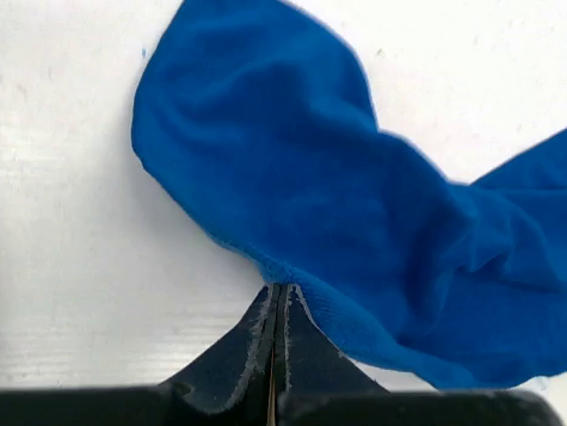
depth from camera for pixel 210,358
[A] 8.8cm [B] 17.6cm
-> A
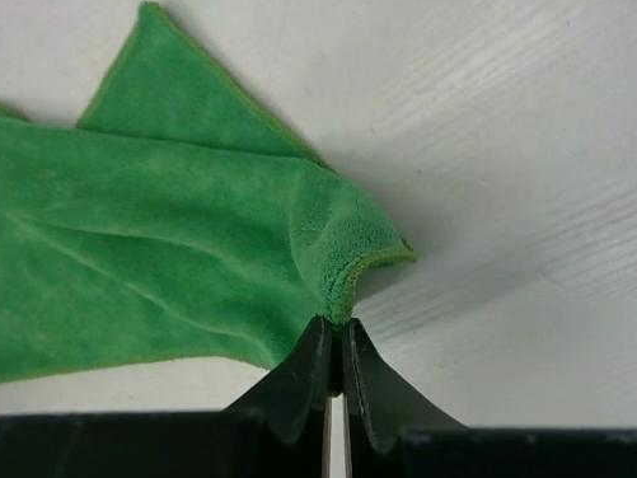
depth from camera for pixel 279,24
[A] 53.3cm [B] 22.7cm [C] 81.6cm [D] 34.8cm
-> B
